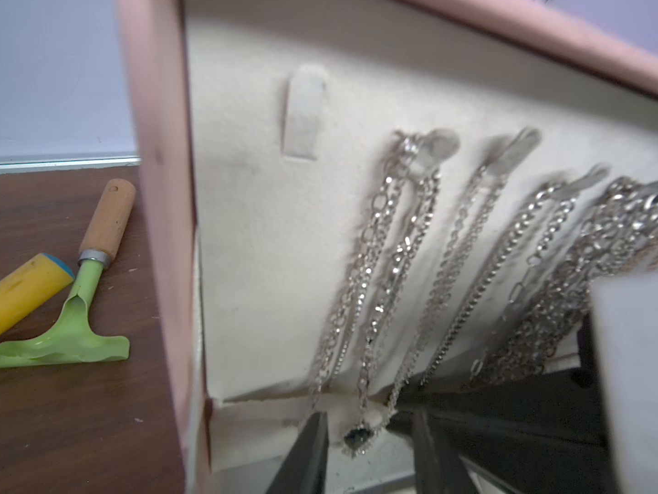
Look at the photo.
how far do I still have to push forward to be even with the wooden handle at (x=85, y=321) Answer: About 11 cm.
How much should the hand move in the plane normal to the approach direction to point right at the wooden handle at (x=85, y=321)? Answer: Left: 20 cm / down: 6 cm.
